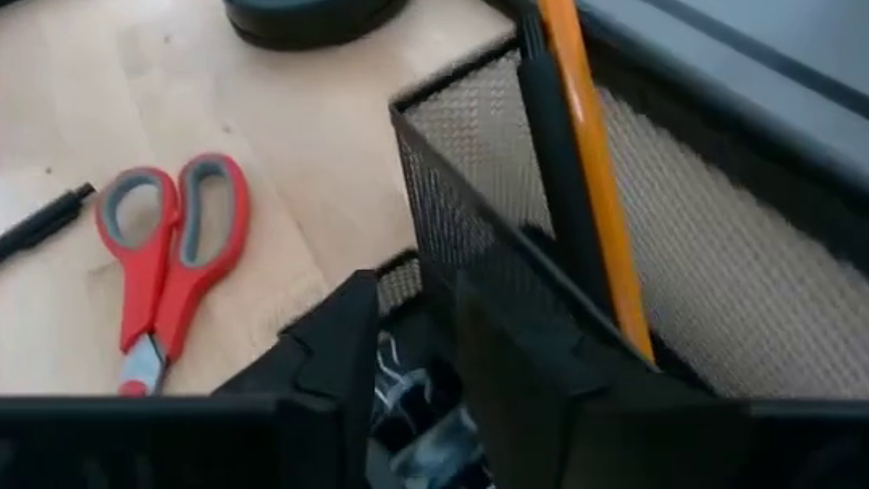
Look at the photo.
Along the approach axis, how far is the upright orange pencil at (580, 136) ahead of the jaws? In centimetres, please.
2.8
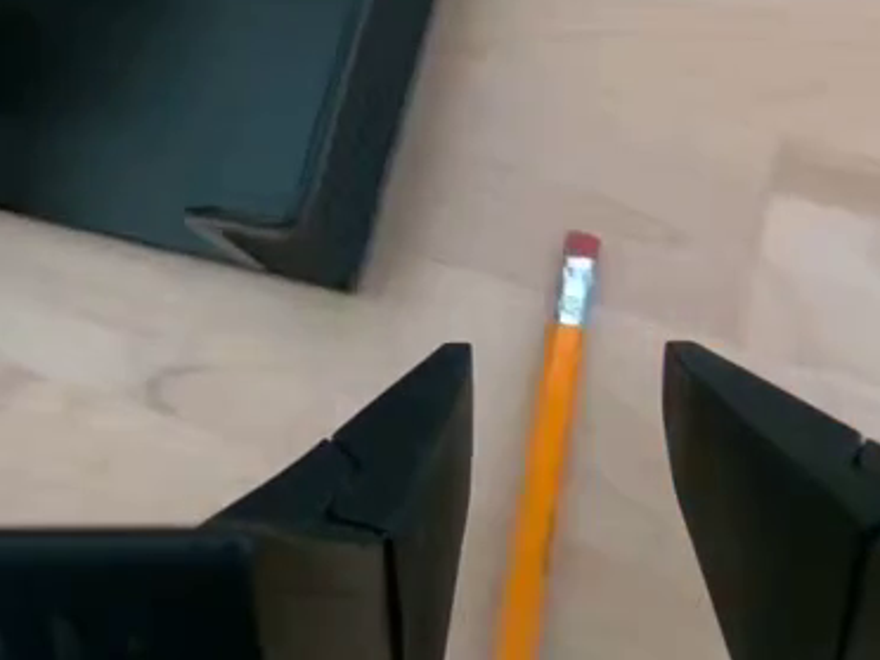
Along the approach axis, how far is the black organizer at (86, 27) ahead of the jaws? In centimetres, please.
8.6
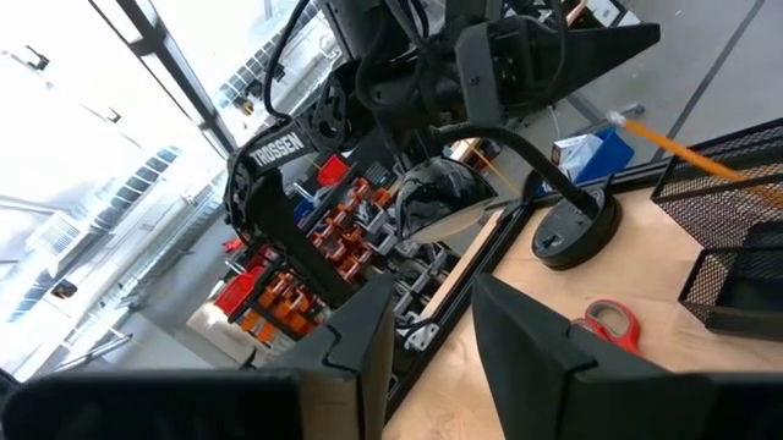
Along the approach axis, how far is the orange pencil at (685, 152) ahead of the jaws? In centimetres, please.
20.8
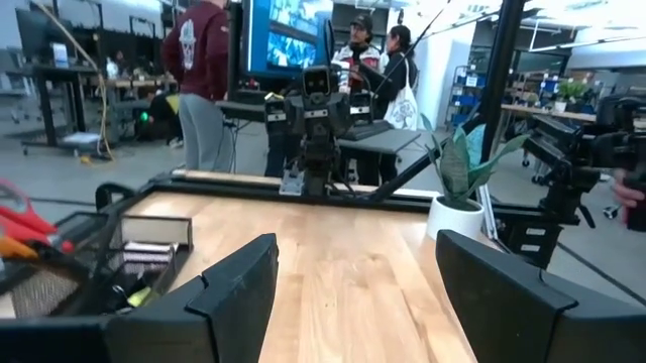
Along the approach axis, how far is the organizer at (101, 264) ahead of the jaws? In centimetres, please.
20.5
